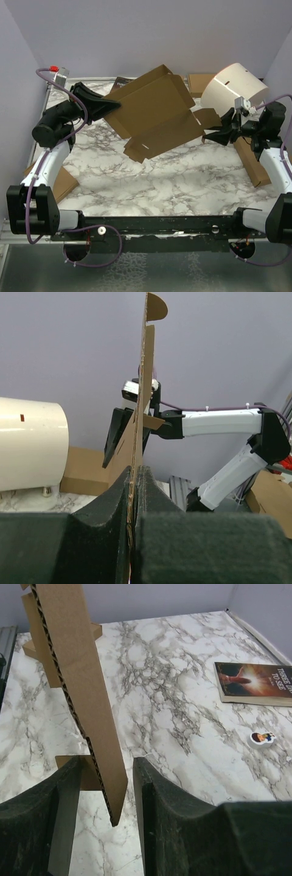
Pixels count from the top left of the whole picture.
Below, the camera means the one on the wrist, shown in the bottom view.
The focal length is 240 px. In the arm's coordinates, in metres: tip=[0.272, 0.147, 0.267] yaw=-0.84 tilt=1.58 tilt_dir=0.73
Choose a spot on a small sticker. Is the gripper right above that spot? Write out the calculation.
Small sticker: at (263, 737)
Spot straight below the gripper: (106, 760)
Gap right in the image ≈ 0.285 m
Gap up in the image ≈ 0.196 m
Image right, in the arm's axes = (cos(yaw), sin(yaw)) = (cos(-0.84), sin(-0.84)) = (0.667, -0.745)
Image up, in the arm's axes = (-sin(yaw), cos(yaw)) = (0.745, 0.667)
Move = gap right * image right + gap up * image up = 0.285 * (0.667, -0.745) + 0.196 * (0.745, 0.667) = (0.336, -0.082) m
New position = tip + move = (0.272, 0.147) + (0.336, -0.082) = (0.608, 0.065) m
Length of the move = sqrt(0.336^2 + (-0.082)^2) = 0.346 m
Lined up (within 0.02 m)? 0.346 >= 0.02, so no
